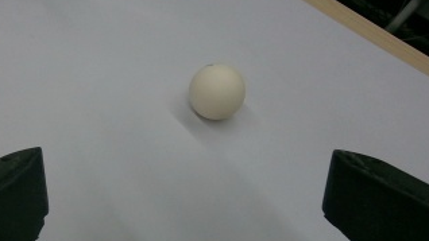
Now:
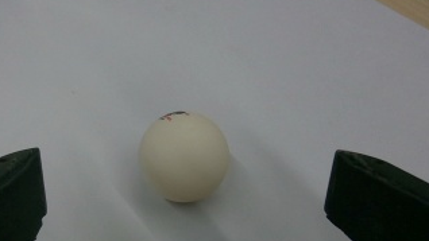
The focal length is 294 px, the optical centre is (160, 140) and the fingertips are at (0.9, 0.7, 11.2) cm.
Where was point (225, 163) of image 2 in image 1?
[242, 99]
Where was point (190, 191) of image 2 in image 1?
[219, 111]
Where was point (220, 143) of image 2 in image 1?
[241, 82]
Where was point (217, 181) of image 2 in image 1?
[237, 106]
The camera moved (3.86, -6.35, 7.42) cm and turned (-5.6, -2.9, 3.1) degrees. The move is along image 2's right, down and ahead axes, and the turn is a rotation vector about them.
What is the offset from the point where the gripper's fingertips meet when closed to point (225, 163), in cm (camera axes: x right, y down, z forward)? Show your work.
Same point in image 1: (242, 99)
Lens distortion: small
With the camera's turn undone = (242, 99) rotated by (5.6, 2.9, -3.1) degrees = (257, 63)
Disparity in y = 63 - 163 = -100 px
Pixels from centre = 63 - 140 = -77 px
Depth = (focal length · move down - pixels from centre · move ahead) / disparity = (294 · (-6.35) - (-77) · 7.42) / (-100) = (-1866.9 - (-571.34)) / (-100) = -1295.56 / (-100) = 13.0 cm
Right of the camera = (x - centre x) · depth / focal length = (225 - 160) · 13.0 / 294 = 2.9 cm
Down from the camera = (y - centre y) · depth / focal length = (163 - 140) · 13.0 / 294 = 1.0 cm
From the fingertips = (right, down, depth) - fingertips = (2.9, 1.0, 13.0) - (0.9, 0.7, 11.2) = (2.0, 0.3, 1.8) cm
Is that point where the fingertips would close? no
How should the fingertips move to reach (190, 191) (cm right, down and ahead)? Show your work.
Same point in image 1: (219, 111)
Lens distortion: small
With the camera's turn undone = (219, 111) rotated by (5.6, 2.9, -3.1) degrees = (233, 77)
Disparity in y = 77 - 191 = -114 px
Pixels from centre = 77 - 140 = -63 px
Depth = (focal length · move down - pixels from centre · move ahead) / disparity = (294 · (-6.35) - (-63) · 7.42) / (-114) = (-1866.9 - (-467.46)) / (-114) = -1399.44 / (-114) = 12.3 cm
Right of the camera = (x - centre x) · depth / focal length = (190 - 160) · 12.3 / 294 = 1.3 cm
Down from the camera = (y - centre y) · depth / focal length = (191 - 140) · 12.3 / 294 = 2.1 cm
From the fingertips = (right, down, depth) - fingertips = (1.3, 2.1, 12.3) - (0.9, 0.7, 11.2) = (0.4, 1.4, 1.1) cm
Is that point where the fingertips would close? maybe
